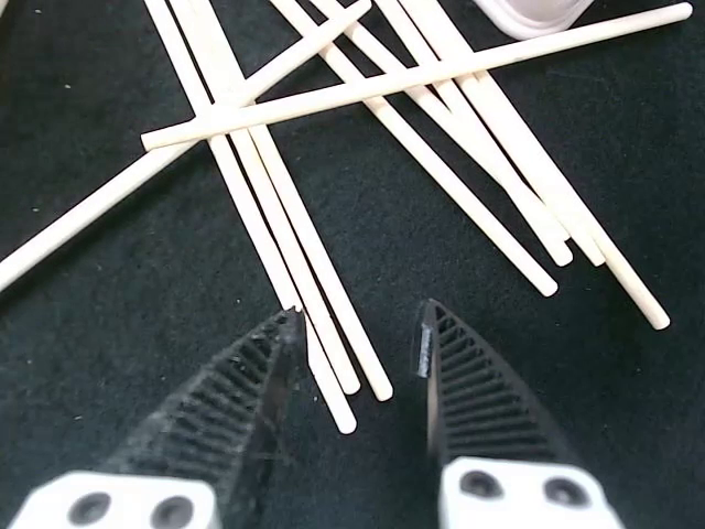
- lens-to-spot at pixel column 64, row 490 distance: 3.0 in
- the spot at pixel column 485, row 131 depth: 6.5 in
- the spot at pixel column 47, row 463 distance from viewpoint: 6.1 in
- 3D distance between the spot at pixel column 485, row 131 and the loose chopsticks at column 419, row 77: 1.1 in
- the loose chopsticks at column 419, row 77 depth from viewpoint: 6.3 in
- true distance the spot at pixel column 47, row 463 to the spot at pixel column 64, row 490: 3.8 in
- the spot at pixel column 51, row 397 depth: 6.1 in
